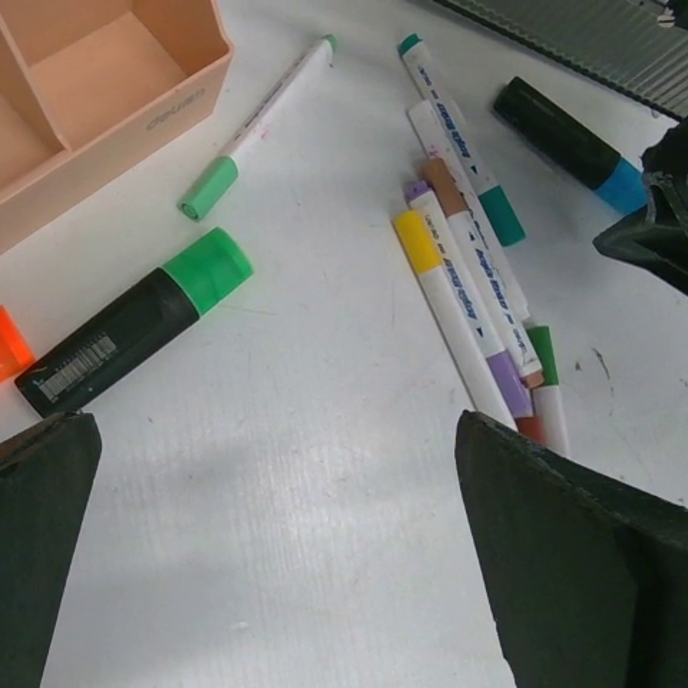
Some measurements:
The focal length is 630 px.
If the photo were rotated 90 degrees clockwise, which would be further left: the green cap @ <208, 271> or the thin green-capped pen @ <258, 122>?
the green cap

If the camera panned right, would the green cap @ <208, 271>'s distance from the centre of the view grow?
yes

